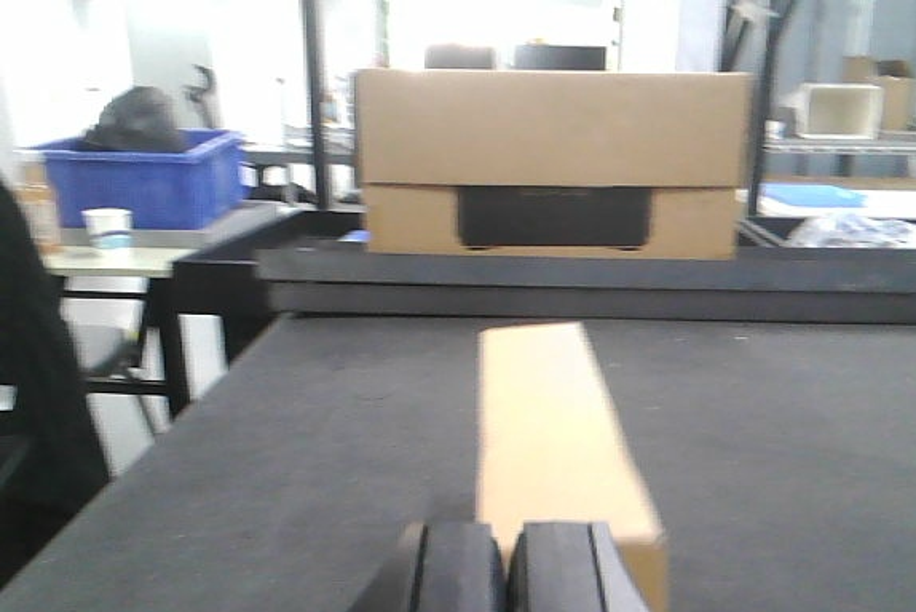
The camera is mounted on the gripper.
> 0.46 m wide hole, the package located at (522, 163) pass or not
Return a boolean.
true
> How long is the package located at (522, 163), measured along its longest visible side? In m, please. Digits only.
0.47
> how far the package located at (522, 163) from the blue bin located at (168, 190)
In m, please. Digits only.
0.93
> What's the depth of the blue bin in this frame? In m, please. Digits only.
1.58
